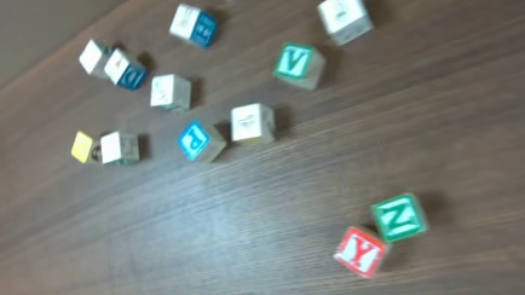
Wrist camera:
(1) The red-printed cube at (362, 252) — how wide is it in reality? (Unit: centimeters)
Solution: 3.2
(2) Hey, how wide's the green-printed cube at (300, 65)? (Unit: centimeters)
Solution: 4.0
(3) The green-print cube at (399, 218): how wide? (Unit: centimeters)
Solution: 3.4
